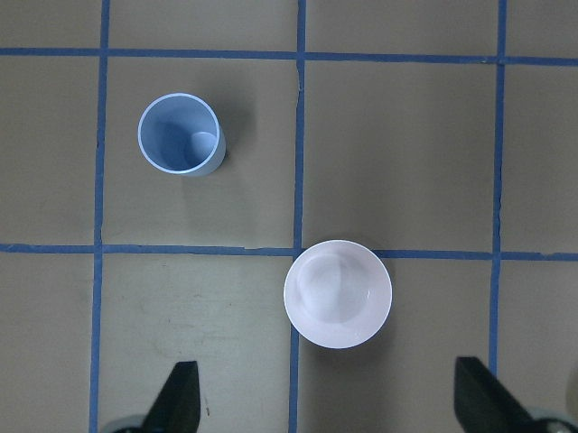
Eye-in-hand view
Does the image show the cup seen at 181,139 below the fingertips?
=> no
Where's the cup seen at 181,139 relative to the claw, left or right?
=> left
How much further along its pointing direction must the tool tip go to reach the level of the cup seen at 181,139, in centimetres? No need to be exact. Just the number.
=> 35
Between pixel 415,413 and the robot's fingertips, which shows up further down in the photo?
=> pixel 415,413
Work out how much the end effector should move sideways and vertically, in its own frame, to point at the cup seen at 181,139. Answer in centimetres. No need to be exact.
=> left: 15 / up: 11
